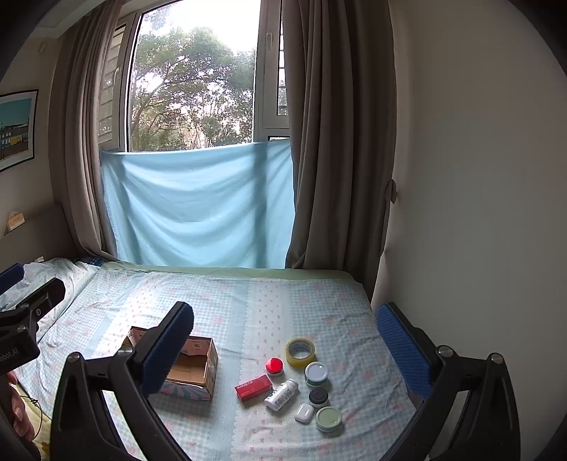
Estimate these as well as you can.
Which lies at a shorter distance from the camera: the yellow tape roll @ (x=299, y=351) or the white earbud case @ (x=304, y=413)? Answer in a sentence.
Checking the yellow tape roll @ (x=299, y=351) against the white earbud case @ (x=304, y=413), the one with less depth is the white earbud case.
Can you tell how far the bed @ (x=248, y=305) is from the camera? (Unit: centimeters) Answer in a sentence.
The depth of the bed @ (x=248, y=305) is 86.3 centimeters.
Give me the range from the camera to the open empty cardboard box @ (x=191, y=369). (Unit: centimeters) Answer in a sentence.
The estimated depth of the open empty cardboard box @ (x=191, y=369) from the camera is 57.4 centimeters.
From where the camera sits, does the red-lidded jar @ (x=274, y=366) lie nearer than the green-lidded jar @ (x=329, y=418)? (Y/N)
N
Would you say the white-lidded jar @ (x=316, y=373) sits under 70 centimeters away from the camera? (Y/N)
Y
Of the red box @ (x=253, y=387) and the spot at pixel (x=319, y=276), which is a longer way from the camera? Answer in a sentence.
Of the red box @ (x=253, y=387) and the spot at pixel (x=319, y=276), the one farther from the camera is the spot at pixel (x=319, y=276).
